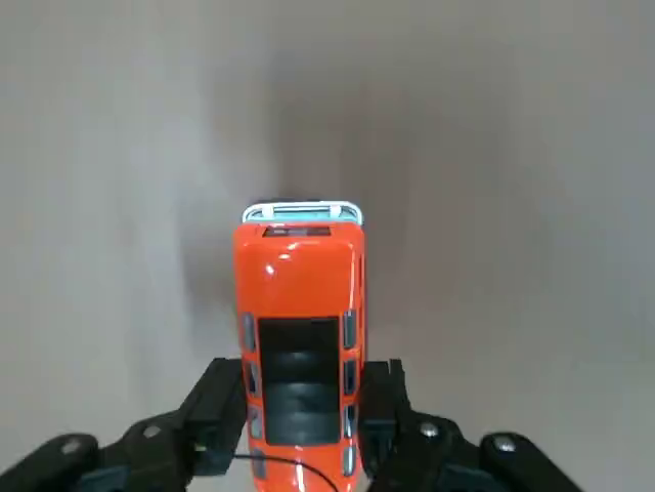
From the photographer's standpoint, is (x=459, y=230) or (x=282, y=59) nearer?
(x=282, y=59)

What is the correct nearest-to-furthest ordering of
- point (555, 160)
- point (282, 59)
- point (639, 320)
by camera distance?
point (282, 59) < point (555, 160) < point (639, 320)

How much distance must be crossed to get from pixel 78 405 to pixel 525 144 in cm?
24.5

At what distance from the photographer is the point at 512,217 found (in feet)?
0.626

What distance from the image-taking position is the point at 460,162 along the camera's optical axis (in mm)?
182

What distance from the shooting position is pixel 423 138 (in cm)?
17.7

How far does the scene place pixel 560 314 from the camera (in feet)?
0.677

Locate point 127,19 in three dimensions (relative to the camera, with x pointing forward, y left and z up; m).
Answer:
(0.153, 0.079, 0.090)

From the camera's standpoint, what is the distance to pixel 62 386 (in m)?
0.185

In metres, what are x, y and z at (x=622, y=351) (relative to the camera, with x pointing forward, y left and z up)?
(0.216, -0.161, -0.055)

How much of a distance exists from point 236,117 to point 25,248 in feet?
0.353

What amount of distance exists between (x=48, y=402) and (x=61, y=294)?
0.055m

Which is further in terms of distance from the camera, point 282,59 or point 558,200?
point 558,200

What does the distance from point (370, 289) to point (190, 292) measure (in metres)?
0.084

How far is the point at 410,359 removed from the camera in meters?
0.202

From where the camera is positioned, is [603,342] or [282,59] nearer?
[282,59]

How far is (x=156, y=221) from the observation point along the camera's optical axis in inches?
6.76

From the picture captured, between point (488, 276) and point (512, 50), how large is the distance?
0.103 m

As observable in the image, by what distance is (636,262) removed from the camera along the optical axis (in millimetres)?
204

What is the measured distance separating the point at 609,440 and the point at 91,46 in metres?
0.329

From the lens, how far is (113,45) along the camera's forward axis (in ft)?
0.508

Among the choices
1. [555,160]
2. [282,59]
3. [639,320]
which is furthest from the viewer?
[639,320]

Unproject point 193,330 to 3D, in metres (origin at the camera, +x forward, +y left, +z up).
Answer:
(0.185, 0.064, -0.038)
